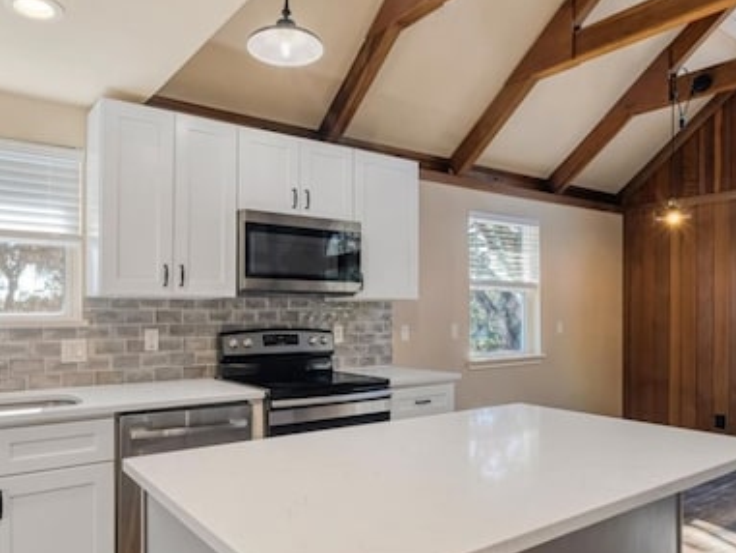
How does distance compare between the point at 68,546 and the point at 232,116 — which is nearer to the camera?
the point at 68,546

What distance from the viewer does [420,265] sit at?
455cm

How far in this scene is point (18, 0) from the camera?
80.8 inches

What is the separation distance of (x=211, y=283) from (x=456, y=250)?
7.65 ft

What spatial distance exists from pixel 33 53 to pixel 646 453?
2.71 meters

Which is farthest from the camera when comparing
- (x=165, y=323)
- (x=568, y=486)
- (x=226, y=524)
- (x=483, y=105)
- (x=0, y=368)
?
(x=483, y=105)

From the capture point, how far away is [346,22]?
11.6 feet

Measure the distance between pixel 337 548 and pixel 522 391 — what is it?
4546mm

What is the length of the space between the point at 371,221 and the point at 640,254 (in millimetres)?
3700

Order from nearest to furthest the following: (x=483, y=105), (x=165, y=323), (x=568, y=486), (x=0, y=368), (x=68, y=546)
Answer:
(x=568, y=486)
(x=68, y=546)
(x=0, y=368)
(x=165, y=323)
(x=483, y=105)

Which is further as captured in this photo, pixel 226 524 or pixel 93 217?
pixel 93 217

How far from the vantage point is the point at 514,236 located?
5.39 metres

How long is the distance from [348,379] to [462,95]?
2.31 metres

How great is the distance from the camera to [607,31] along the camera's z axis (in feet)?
12.6

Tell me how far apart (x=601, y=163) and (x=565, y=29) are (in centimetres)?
207

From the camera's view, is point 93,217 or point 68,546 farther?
point 93,217

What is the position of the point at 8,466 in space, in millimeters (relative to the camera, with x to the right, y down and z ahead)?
(-1395, 739, 2175)

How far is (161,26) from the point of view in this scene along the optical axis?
2.29 metres

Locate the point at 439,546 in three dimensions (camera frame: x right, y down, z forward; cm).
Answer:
(12, 46, 99)

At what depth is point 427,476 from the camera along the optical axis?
142 cm

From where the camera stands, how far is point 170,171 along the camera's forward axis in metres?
2.98

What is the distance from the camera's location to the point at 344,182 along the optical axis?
12.0 ft

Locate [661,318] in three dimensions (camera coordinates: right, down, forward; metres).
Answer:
(2.91, 0.43, 6.02)
